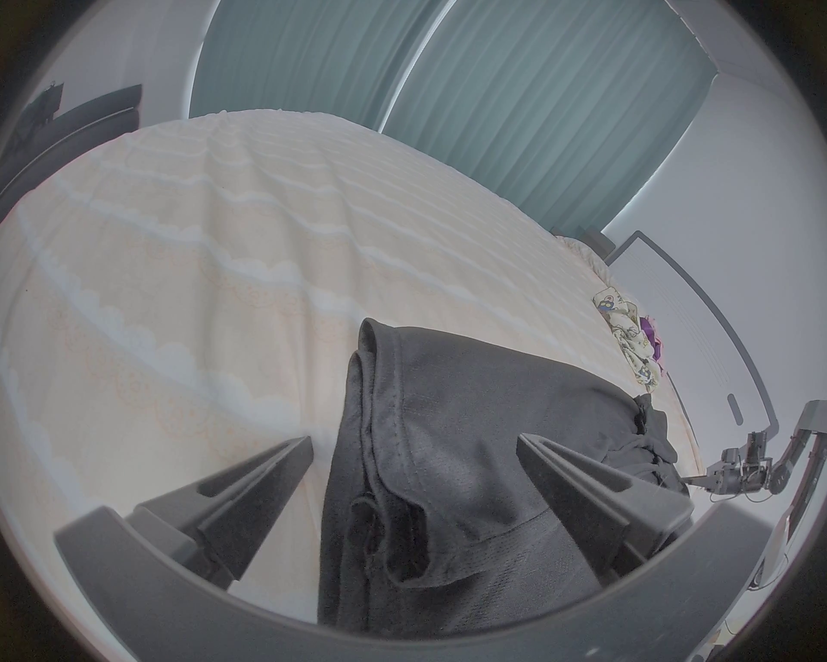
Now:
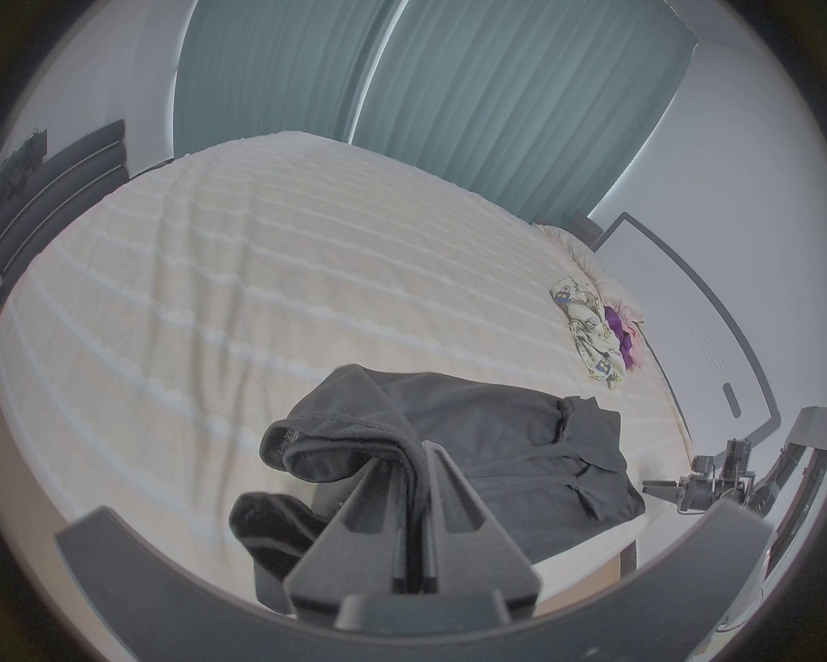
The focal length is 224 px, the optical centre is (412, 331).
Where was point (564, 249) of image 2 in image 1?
[584, 261]
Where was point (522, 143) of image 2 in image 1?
[548, 155]
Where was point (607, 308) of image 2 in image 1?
[642, 319]
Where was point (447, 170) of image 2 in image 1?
[473, 174]
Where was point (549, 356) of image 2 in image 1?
[613, 359]
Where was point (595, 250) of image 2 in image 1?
[608, 264]
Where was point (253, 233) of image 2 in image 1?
[342, 190]
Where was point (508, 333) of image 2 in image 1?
[586, 335]
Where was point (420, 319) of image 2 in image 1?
[535, 313]
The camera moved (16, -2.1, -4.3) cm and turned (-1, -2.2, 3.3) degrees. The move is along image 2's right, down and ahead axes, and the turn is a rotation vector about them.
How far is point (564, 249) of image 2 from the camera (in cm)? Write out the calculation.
In image 1: (584, 261)
Lens distortion: too large to triangulate
Estimated depth ≈ 103.9 cm
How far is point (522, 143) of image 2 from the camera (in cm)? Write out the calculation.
In image 1: (548, 155)
Lens distortion: too large to triangulate
Estimated depth ≈ 106.0 cm
